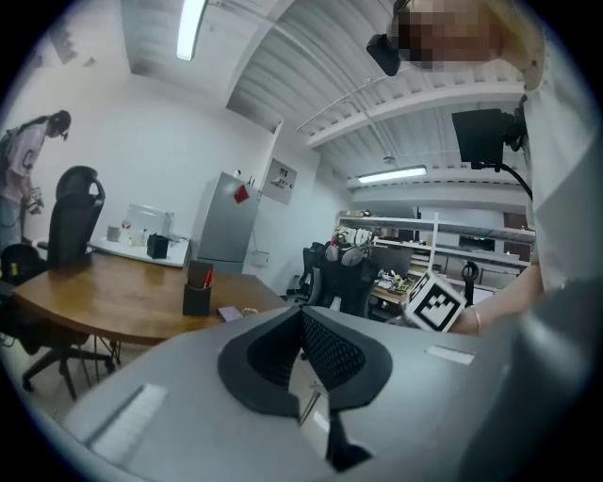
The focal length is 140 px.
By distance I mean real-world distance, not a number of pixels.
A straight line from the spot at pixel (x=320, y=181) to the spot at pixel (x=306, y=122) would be 1.23 m long.
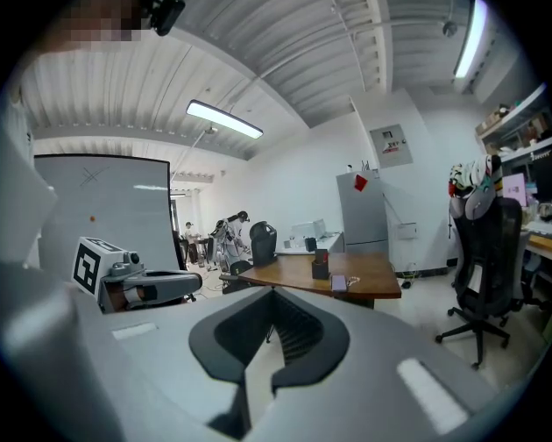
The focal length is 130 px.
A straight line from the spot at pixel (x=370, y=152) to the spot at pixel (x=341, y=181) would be 0.95 m long.
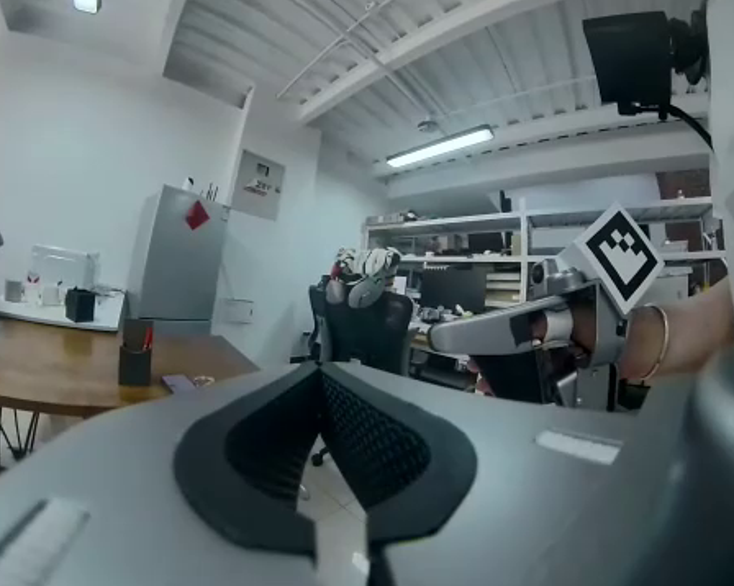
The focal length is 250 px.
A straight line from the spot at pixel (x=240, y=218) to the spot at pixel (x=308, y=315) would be 1.32 m long.
